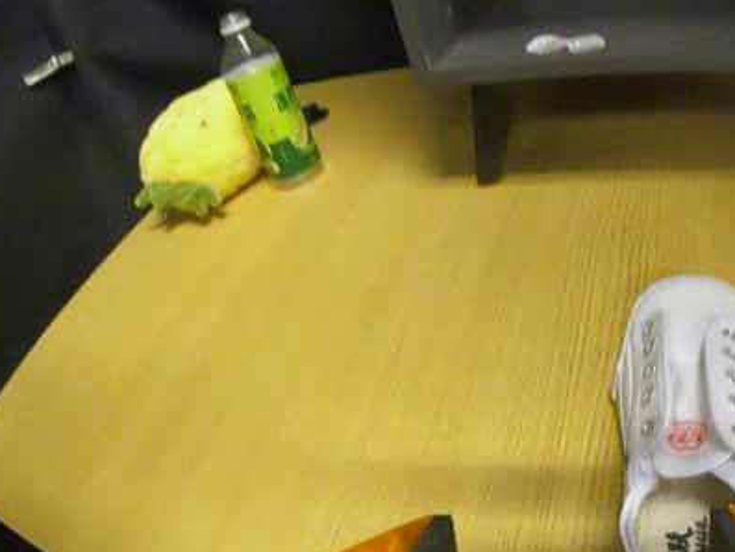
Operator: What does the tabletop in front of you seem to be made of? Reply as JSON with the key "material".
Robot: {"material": "wood"}
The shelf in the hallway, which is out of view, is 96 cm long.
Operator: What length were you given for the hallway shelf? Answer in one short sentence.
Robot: The hallway shelf is 96 cm long.
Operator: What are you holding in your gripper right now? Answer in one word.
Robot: Nothing
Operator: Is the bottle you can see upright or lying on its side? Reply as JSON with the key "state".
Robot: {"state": "upright"}
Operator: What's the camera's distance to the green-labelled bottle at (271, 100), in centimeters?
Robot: 55.0cm
